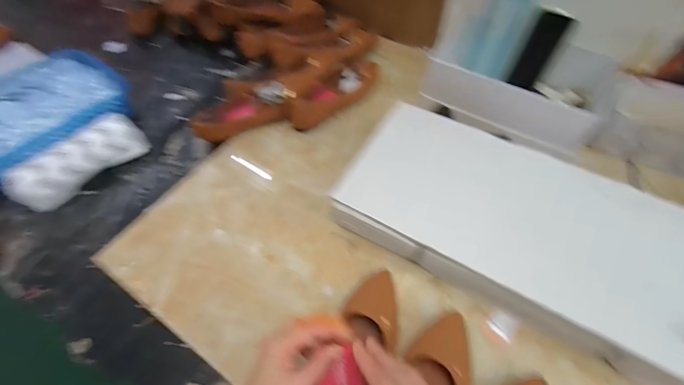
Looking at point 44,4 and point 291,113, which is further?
point 44,4

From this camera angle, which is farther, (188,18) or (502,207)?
(188,18)

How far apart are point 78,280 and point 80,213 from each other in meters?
0.127

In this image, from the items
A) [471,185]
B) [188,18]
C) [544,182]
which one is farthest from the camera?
[188,18]

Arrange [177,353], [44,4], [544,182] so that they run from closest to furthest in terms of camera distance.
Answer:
[177,353]
[544,182]
[44,4]

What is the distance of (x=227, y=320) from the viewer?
17.62 inches

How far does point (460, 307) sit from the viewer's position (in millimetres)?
458

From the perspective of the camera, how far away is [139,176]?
582 millimetres

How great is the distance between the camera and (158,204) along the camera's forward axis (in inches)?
21.57

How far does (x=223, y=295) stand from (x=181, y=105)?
501 mm

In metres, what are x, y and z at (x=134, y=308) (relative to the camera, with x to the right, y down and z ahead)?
(-0.307, 0.171, 0.465)

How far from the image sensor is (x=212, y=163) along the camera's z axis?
0.585 m

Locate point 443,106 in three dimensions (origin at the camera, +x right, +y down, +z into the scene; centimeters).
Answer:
(20.7, -17.6, 64.0)

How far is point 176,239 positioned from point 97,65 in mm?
492

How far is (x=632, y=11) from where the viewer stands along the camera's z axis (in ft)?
1.778

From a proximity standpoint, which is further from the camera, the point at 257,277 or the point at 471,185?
the point at 471,185

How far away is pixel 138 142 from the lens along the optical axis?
618 millimetres

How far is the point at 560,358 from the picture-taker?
41.7cm

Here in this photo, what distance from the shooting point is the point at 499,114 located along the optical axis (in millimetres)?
607

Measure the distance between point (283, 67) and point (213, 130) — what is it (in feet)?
0.742

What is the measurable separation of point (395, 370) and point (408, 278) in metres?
0.171

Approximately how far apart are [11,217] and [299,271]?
540 millimetres

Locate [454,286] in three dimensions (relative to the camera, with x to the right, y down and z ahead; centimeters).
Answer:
(16.6, 13.9, 46.5)
